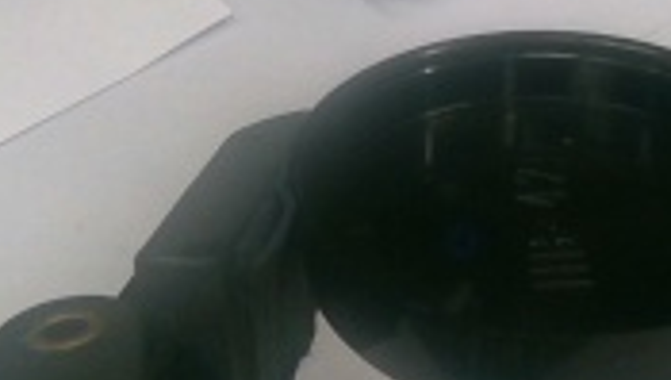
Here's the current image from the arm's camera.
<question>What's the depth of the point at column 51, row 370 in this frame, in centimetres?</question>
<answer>6.8 cm</answer>
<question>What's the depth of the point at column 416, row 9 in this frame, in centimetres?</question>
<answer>21.0 cm</answer>
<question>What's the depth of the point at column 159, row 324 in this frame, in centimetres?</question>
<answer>7.3 cm</answer>
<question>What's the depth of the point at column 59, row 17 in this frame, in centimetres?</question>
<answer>20.7 cm</answer>
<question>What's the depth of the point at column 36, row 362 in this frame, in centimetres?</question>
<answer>6.8 cm</answer>
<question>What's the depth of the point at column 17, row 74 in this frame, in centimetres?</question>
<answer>19.8 cm</answer>
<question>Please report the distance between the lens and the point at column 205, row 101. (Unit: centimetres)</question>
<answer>19.4 cm</answer>
